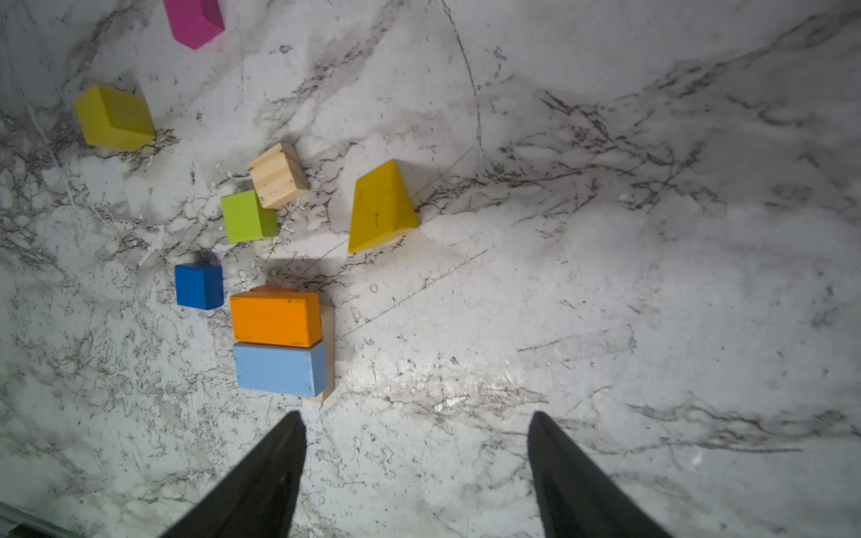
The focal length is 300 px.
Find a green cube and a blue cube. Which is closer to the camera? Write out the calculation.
Green cube: at (249, 221), depth: about 19.9 cm
Blue cube: at (198, 277), depth: about 22.0 cm
Compare the depths: 19.9 < 22.0
Answer: green cube
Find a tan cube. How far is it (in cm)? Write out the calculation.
Position in the image: (276, 171)
Endpoints: (254, 185), (301, 166)
Span in pixels = sqrt((301 - 254)^2 + (185 - 166)^2) = 51 px
Physical span: about 3.3 cm
Depth = focal length * physical span / span in pixels = 300 * 3.3 / 51 = 19.4 cm
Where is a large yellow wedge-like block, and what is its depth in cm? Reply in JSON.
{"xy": [115, 118], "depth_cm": 21.1}
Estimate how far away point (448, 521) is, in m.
0.200
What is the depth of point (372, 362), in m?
0.202
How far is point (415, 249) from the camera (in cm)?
18.3
